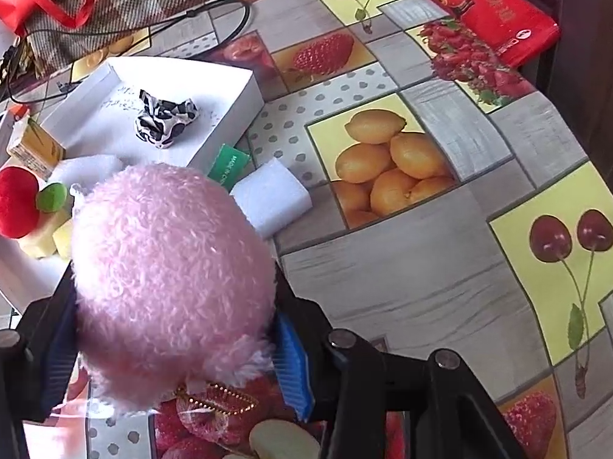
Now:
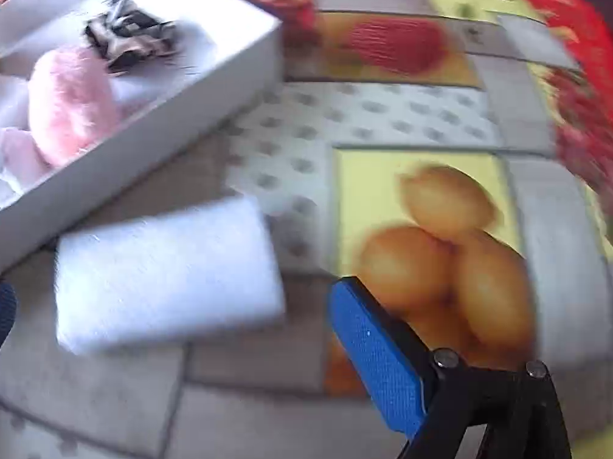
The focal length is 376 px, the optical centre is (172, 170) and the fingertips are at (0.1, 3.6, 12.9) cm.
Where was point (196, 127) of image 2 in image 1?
[231, 141]
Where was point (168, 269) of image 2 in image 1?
[248, 203]
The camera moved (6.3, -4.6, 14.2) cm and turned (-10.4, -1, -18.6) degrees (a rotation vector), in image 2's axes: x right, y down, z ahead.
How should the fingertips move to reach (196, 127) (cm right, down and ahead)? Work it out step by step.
Match in image 1: (231, 141)
Lens distortion: small
Corrected for the turn = (231, 141) rotated by (10.4, 1, 18.6) degrees = (257, 94)
Shift in x = 257 - 196 = 61 px
Pixels from centre = 257 - 172 = 85 px
Depth = (focal length * move right - pixels from centre * move ahead) / shift = (376 * 6.3 - 85 * 14.2) / 61 = (2368.8 - 1207) / 61 = 1161.8 / 61 = 19.0 cm
Right of the camera = (x - centre x) * depth / focal length = (196 - 172) * 19.0 / 376 = 1.2 cm
Down from the camera = (y - centre y) * depth / focal length = (127 - 170) * 19.0 / 376 = -2.2 cm
From the fingertips = (right, down, depth) - fingertips = (1.2, -2.2, 19.0) - (0.1, 3.6, 12.9) = (1.1, -5.8, 6.1) cm
Between the fingers? no
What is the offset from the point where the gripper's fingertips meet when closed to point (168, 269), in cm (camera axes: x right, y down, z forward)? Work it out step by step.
Match in image 1: (248, 203)
Lens distortion: small
Corrected for the turn = (248, 203) rotated by (10.4, 1, 18.6) degrees = (251, 159)
Shift in y = 159 - 269 = -110 px
Pixels from centre = 159 - 170 = -11 px
Depth = (focal length * move down - pixels from centre * move ahead) / shift = (376 * (-4.6) - (-11) * 14.2) / (-110) = (-1729.6 - (-156.2)) / (-110) = -1573.4 / (-110) = 14.3 cm
Right of the camera = (x - centre x) * depth / focal length = (168 - 172) * 14.3 / 376 = -0.2 cm
Down from the camera = (y - centre y) * depth / focal length = (269 - 170) * 14.3 / 376 = 3.8 cm
From the fingertips = (right, down, depth) - fingertips = (-0.2, 3.8, 14.3) - (0.1, 3.6, 12.9) = (-0.3, 0.2, 1.4) cm
Between the fingers? maybe
